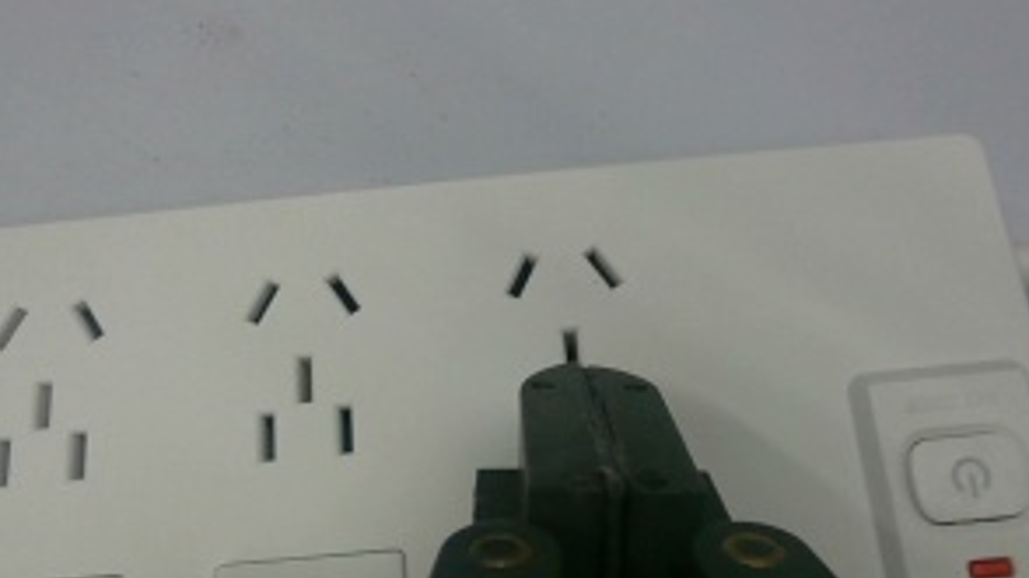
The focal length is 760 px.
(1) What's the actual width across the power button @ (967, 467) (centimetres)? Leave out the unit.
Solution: 1.8
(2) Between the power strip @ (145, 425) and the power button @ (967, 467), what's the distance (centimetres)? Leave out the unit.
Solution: 13.1
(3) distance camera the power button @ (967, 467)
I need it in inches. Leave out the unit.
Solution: 4.6
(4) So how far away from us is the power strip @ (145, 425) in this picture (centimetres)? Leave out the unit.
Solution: 12.5
